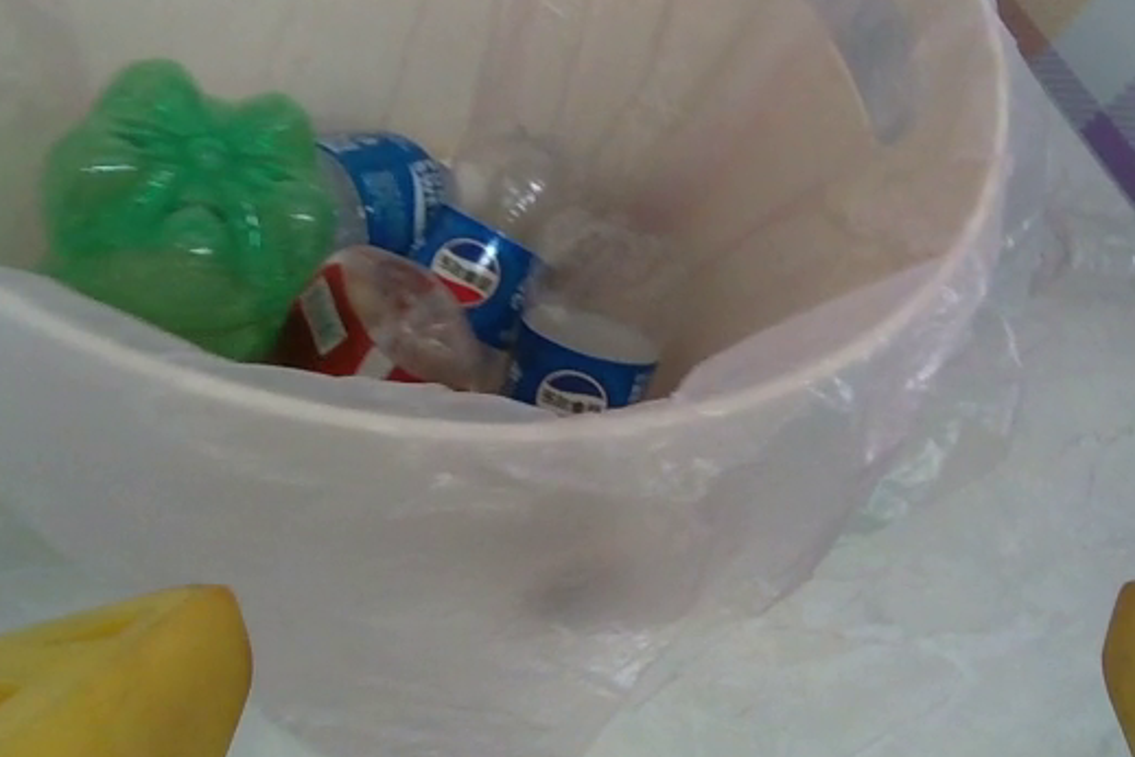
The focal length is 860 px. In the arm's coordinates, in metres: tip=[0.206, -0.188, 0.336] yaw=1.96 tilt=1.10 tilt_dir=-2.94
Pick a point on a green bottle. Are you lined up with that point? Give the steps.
Green bottle: at (186, 200)
Spot straight below the gripper: (553, 718)
Error right in the image ≈ -0.087 m
Error up in the image ≈ 0.105 m
Image right, in the arm's axes = (cos(yaw), sin(yaw)) = (cos(1.96), sin(1.96)) = (-0.379, 0.925)
Image up, in the arm's axes = (-sin(yaw), cos(yaw)) = (-0.925, -0.379)
Move = error right × image right + error up × image up = -0.087 × (-0.379, 0.925) + 0.105 × (-0.925, -0.379) = (-0.064, -0.120) m
Target = tip + move = (0.206, -0.188) + (-0.064, -0.120) = (0.142, -0.308) m
Length of the move = √((-0.064)² + (-0.120)²) = 0.136 m
Lined up (within 0.02 m)? 0.136 ≥ 0.02, so no
